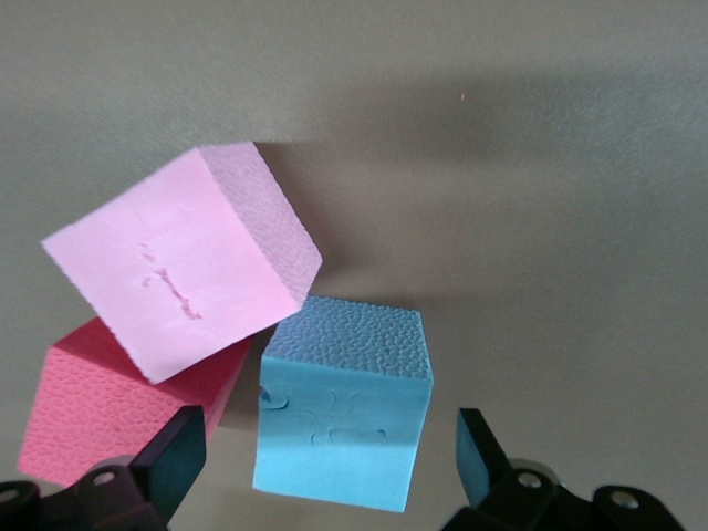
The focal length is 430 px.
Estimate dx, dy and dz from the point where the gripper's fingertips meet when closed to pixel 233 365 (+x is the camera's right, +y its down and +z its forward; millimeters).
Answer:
(-42, -22, 18)

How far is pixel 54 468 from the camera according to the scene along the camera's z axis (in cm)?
16.0

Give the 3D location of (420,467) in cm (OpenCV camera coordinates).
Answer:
(3.4, 10.6, 23.0)

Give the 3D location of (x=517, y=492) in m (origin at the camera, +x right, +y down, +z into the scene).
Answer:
(0.037, 0.052, 0.100)

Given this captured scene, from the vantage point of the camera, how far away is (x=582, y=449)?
22.2cm

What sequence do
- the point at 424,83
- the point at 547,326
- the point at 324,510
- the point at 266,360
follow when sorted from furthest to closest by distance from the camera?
the point at 324,510, the point at 547,326, the point at 424,83, the point at 266,360

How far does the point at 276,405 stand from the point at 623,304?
0.16 meters

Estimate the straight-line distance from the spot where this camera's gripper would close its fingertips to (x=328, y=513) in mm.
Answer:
110

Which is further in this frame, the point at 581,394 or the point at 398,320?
the point at 581,394

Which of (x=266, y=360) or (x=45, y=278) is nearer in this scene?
(x=266, y=360)

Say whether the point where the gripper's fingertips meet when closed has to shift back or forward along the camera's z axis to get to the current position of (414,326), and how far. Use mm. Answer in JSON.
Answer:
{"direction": "forward", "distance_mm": 20}

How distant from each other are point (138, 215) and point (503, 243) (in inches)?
5.70

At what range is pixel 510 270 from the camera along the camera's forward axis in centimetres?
19.4

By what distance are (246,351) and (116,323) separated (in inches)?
2.65

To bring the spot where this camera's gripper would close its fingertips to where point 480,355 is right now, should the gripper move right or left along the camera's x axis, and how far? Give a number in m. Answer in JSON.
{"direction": "right", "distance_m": 0.070}

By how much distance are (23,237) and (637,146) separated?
0.902 ft

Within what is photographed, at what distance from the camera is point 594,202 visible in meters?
0.18

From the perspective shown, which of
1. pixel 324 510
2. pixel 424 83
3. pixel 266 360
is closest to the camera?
pixel 266 360

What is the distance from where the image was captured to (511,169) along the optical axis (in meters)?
0.18

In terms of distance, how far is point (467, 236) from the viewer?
0.19 metres

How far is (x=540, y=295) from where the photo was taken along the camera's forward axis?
0.20m

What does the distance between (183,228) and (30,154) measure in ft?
0.36

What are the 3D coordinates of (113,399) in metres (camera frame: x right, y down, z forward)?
(-0.087, 0.046, 0.151)

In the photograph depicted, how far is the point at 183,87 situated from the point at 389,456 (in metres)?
0.17

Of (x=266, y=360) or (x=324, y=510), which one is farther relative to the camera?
(x=324, y=510)

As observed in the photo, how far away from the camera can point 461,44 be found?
16.6 centimetres

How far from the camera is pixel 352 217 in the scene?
0.621 ft
